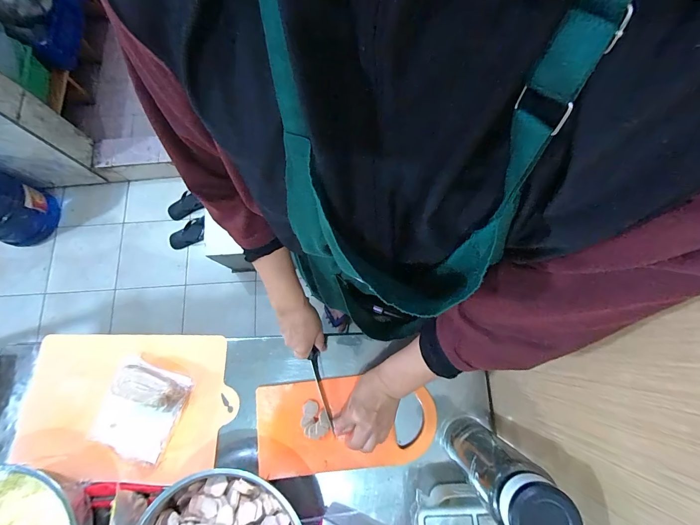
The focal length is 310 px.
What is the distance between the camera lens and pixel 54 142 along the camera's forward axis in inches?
45.34

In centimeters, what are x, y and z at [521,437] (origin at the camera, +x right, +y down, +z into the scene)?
(24.9, 25.4, 45.5)

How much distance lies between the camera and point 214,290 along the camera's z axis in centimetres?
130.4

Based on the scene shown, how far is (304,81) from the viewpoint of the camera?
16.8 cm

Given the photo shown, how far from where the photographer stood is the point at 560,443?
0.36 metres

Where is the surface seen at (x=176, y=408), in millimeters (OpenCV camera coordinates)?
(-295, 248, 531)

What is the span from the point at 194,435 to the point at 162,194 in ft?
4.30

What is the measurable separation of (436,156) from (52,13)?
6.528 feet

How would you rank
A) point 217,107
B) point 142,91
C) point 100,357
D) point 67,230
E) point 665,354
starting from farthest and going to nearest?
point 67,230 → point 100,357 → point 142,91 → point 665,354 → point 217,107

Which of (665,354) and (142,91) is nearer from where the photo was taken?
(665,354)

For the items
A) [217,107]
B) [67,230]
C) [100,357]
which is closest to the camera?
[217,107]

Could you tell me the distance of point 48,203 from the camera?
1337 mm

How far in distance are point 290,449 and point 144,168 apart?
146.0 cm

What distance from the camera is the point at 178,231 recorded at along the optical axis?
135.7 centimetres

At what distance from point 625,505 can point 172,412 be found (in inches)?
23.68

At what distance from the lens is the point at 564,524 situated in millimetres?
283

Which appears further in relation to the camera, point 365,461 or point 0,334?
point 0,334

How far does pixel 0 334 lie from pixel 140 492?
1.22 metres

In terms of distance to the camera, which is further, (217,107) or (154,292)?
(154,292)

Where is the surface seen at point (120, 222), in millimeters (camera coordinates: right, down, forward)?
(-1017, -176, 1383)

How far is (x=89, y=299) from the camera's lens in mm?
1274

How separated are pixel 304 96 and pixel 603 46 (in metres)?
0.13

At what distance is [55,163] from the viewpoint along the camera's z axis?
1.21m
